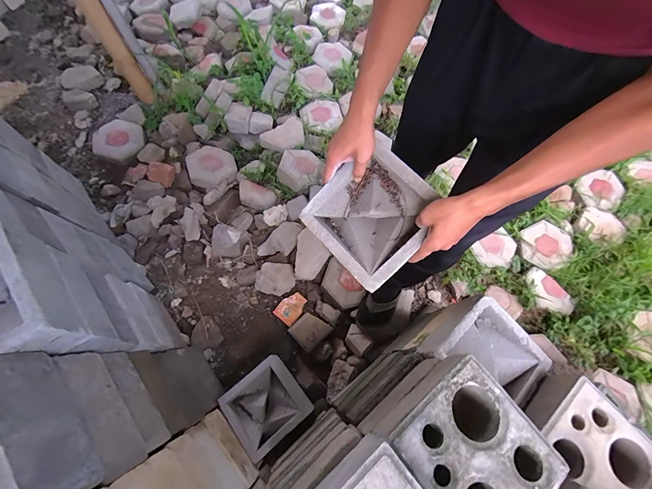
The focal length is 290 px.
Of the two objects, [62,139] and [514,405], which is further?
[62,139]

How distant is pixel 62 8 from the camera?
1751mm

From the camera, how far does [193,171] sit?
1.244 metres

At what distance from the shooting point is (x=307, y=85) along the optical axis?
153.3 cm

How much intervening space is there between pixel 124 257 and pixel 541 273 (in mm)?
1529

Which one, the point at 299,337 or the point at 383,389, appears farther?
the point at 299,337

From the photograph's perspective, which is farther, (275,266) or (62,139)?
(62,139)

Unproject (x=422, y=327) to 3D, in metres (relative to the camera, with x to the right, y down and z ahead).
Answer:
(0.281, 0.241, 0.853)

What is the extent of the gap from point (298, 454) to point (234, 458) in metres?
0.204

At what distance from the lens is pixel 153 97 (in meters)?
1.452

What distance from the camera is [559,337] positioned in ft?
3.556

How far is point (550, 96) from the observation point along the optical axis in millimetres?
420

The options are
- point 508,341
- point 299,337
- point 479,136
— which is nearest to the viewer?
point 479,136

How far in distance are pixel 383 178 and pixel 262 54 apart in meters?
1.342

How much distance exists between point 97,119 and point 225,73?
24.85 inches

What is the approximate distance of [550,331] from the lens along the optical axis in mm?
1096

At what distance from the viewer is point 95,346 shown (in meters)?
0.525

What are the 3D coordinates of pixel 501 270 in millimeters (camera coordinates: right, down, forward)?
(692, 102, 1161)

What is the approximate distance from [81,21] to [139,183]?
1.316 metres

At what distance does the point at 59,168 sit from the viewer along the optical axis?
3.759 ft

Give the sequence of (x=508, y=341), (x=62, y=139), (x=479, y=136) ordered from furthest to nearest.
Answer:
(x=62, y=139) → (x=508, y=341) → (x=479, y=136)

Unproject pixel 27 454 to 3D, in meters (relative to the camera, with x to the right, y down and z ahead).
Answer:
(-0.329, 0.232, 0.324)

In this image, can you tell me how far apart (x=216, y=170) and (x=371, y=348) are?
0.958m
